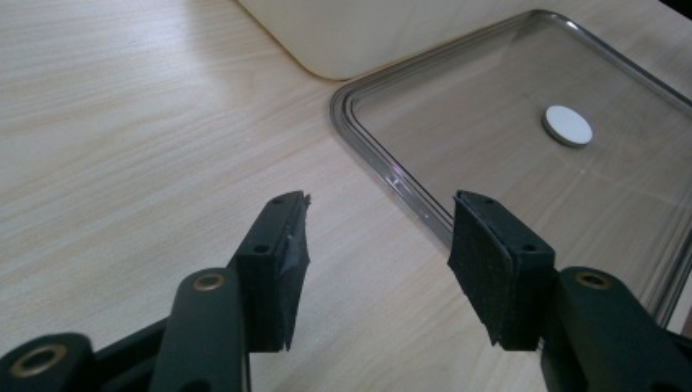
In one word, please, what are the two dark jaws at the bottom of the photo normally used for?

Gripping

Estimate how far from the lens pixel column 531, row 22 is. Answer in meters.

0.343 m

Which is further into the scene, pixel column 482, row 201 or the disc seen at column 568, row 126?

the disc seen at column 568, row 126

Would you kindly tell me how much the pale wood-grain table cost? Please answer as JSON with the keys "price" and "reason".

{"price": null, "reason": "The price of the table can't be told from a photo."}

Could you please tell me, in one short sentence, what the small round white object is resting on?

The small round white object is resting on a clear, flat, tray-like surface with a raised rim.

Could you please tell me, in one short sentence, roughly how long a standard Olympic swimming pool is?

A standard Olympic swimming pool is 50 metres long.

